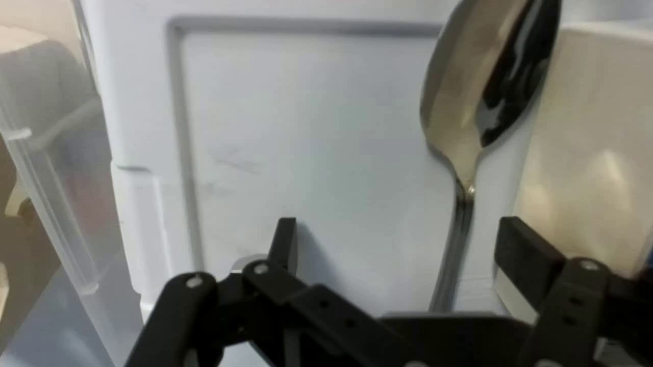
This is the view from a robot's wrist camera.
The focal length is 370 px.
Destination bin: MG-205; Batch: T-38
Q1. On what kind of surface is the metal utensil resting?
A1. The metal utensil is resting on a white surface with a recessed panel.

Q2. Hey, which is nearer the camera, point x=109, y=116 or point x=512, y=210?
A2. Point x=109, y=116.

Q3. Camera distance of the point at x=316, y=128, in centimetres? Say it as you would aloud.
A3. Fourteen centimetres.

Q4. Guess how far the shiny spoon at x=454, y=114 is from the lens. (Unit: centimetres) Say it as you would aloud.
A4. Fourteen centimetres.

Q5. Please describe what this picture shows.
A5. The picture shows a shiny metal spoon on a white surface with a recessed panel, with a black robotic gripper in the foreground and a clear plastic container at the left.

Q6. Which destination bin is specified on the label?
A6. The specified destination bin is MG-205.

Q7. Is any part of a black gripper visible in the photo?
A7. Yes, it is.

